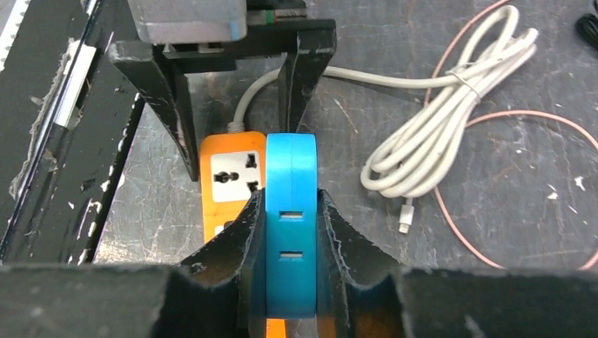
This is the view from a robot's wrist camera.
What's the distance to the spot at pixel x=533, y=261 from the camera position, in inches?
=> It's 11.2 in away.
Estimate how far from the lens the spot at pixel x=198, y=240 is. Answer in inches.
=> 11.2 in.
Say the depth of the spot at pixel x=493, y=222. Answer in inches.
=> 11.4 in.
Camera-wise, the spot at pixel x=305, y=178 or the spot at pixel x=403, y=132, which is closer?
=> The spot at pixel x=305, y=178, it seems.
